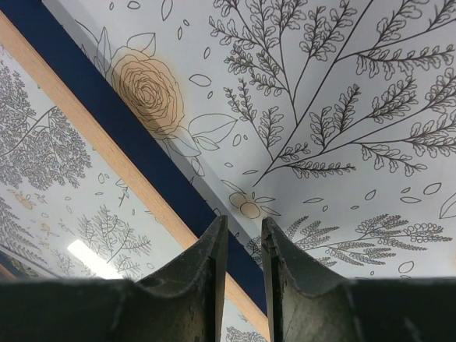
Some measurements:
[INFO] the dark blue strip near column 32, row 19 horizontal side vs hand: Left.
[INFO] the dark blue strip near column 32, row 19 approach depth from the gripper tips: 0.057 meters.
